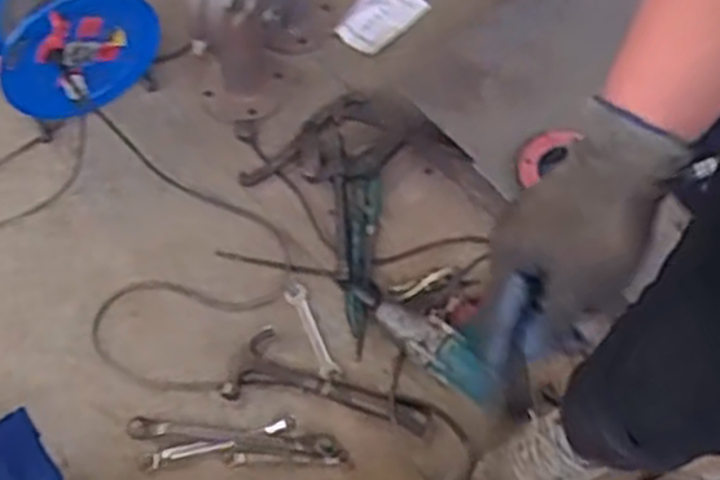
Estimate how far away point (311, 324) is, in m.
1.45
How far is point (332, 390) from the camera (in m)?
1.38
